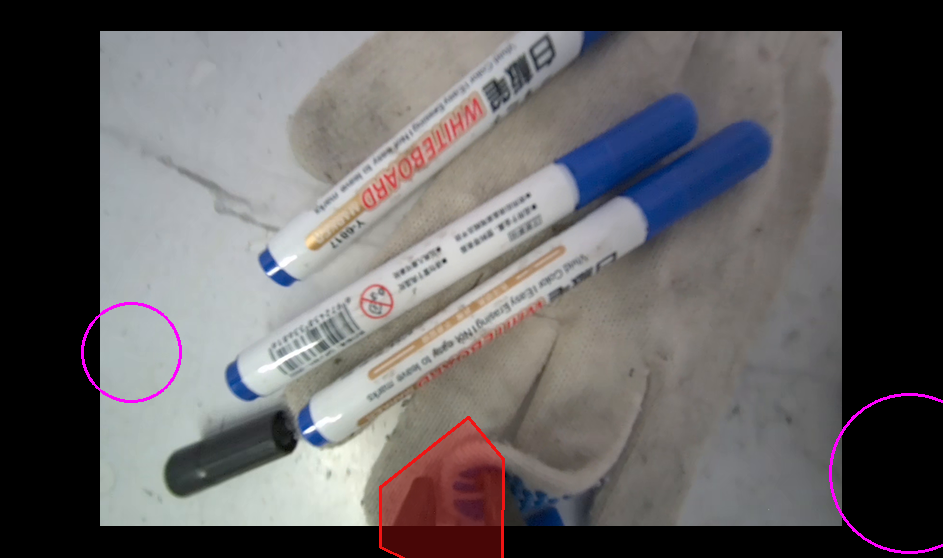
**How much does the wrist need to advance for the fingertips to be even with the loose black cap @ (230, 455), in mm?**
6

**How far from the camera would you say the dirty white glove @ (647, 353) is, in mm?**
93

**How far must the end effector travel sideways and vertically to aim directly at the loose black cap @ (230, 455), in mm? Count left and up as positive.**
[65, 9]

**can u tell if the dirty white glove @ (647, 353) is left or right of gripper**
right

